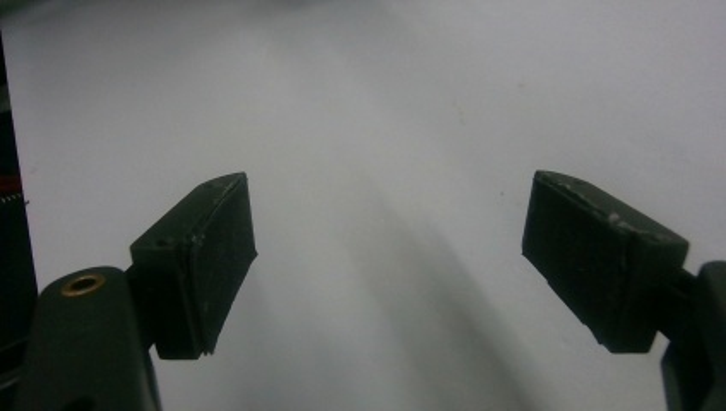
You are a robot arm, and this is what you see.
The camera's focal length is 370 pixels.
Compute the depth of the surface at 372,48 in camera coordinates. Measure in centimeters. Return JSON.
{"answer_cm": 20}
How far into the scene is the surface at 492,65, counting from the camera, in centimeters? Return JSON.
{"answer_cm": 18}
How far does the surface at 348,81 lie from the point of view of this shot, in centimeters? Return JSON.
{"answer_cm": 19}
